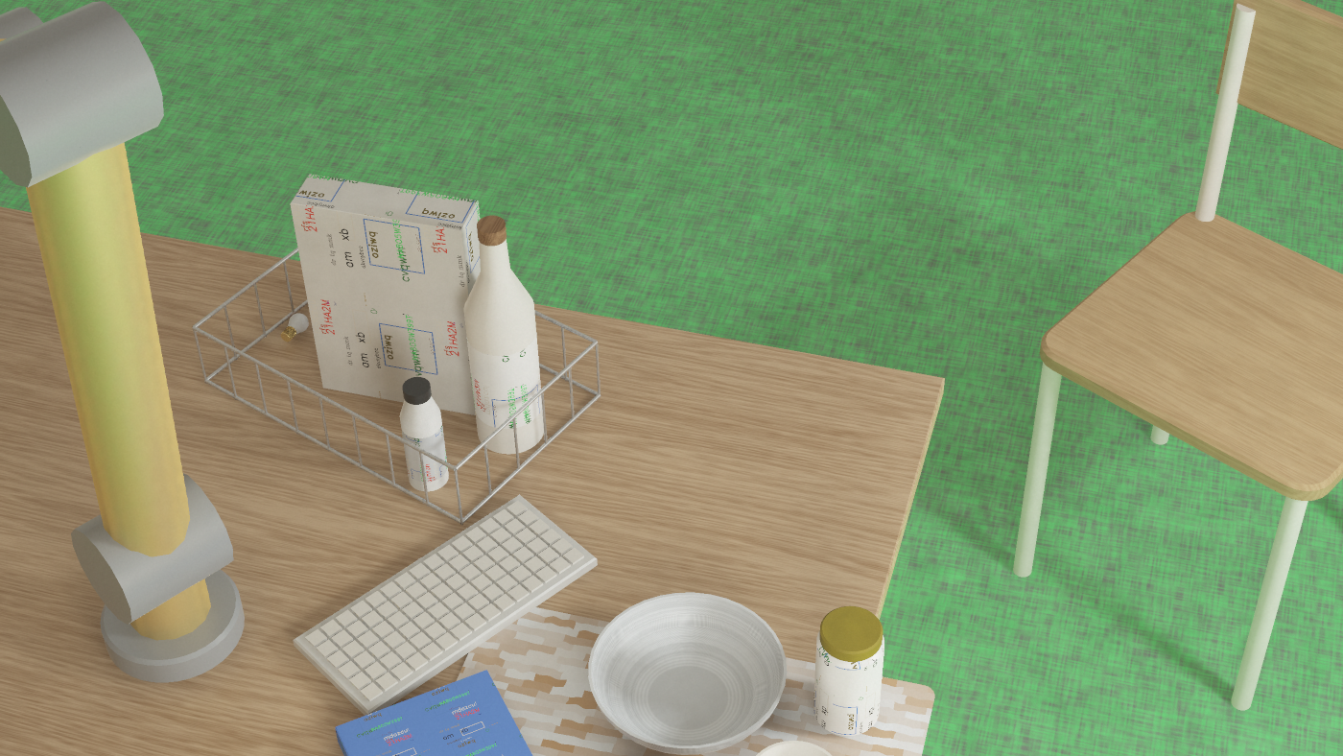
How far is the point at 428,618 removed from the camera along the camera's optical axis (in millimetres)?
2141

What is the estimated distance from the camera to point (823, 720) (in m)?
2.034

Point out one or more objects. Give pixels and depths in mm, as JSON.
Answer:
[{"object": "bulb", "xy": [294, 326], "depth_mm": 2476}, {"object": "bowl", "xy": [687, 673], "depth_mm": 2097}]

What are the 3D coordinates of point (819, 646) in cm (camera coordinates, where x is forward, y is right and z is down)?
(198.2, 14.2, 25.6)

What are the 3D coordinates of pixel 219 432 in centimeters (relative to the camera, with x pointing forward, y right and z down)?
(237.2, -51.7, 6.2)

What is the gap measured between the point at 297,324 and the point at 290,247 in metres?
1.308

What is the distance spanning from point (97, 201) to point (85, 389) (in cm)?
23.2

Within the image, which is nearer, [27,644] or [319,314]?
[27,644]

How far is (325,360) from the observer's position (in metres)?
2.389

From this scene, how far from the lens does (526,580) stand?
85.70 inches

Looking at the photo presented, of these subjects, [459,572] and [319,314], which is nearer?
[459,572]

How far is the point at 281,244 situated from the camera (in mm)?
3758

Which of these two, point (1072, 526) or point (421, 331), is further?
point (1072, 526)

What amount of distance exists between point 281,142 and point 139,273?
2.268m

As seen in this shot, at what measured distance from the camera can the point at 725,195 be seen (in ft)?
12.604

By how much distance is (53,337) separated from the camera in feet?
8.189

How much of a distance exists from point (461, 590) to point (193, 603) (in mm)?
274

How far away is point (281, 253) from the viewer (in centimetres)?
373.8
